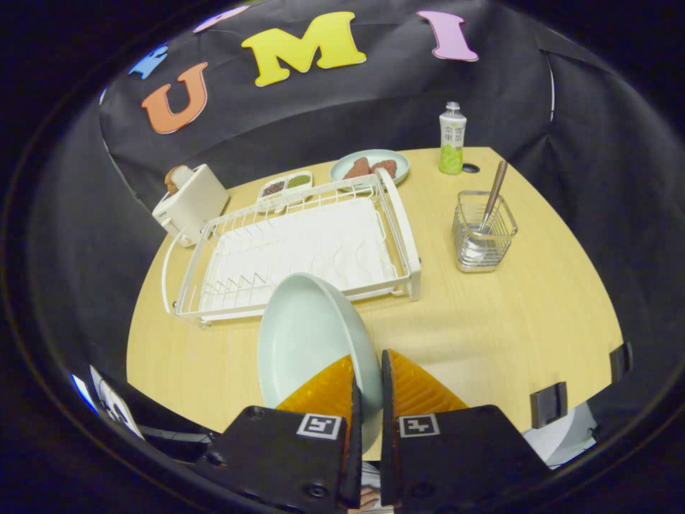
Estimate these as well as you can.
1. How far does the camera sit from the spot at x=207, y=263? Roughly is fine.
Around 50 cm.
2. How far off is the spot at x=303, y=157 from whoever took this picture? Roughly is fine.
Around 71 cm.
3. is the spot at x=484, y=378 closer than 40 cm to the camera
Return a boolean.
True
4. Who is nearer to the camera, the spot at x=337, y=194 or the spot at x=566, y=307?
The spot at x=566, y=307.
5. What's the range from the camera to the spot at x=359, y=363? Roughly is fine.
Around 11 cm.
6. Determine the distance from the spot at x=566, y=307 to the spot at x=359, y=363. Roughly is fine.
Around 35 cm.
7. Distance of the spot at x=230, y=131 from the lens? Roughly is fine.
Around 59 cm.
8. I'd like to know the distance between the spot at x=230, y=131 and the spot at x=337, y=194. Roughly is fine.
Around 50 cm.
